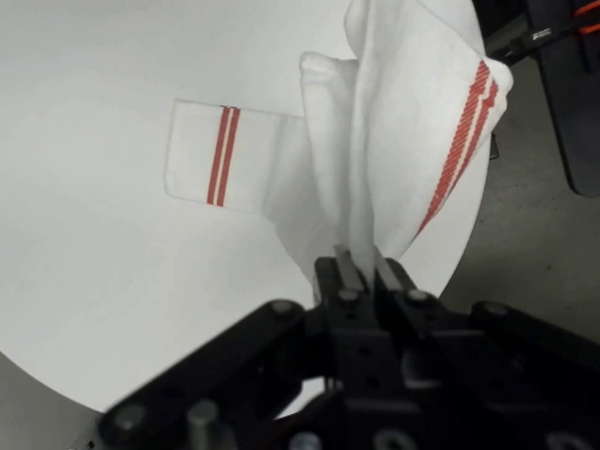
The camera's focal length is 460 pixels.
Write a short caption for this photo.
Gripper lifting a striped white cloth

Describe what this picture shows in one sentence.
A black gripper holds a bunched-up white cloth with red stripes over a white, round-edged surface.

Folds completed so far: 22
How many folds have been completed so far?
22 folds have been completed so far.

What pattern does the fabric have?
It is plain white with pairs of red stripes near its edges.

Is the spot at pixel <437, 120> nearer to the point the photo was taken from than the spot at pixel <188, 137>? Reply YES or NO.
YES

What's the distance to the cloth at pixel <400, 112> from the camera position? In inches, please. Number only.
7.0

